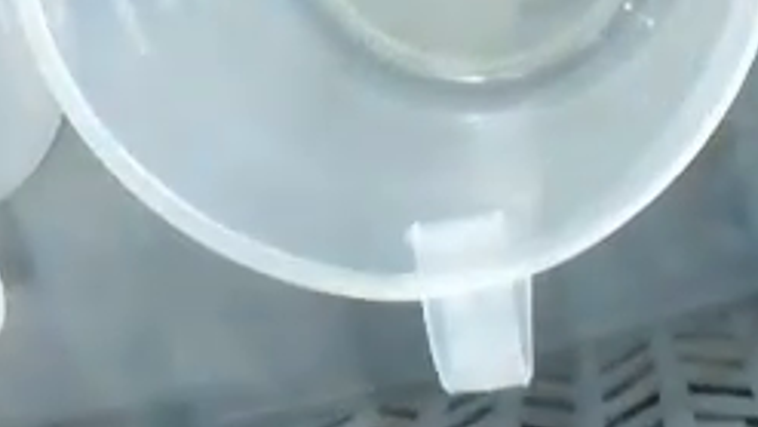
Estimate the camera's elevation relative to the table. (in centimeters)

The camera is at 24.0 cm.

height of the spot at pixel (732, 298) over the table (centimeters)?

It's 0.0 cm up.

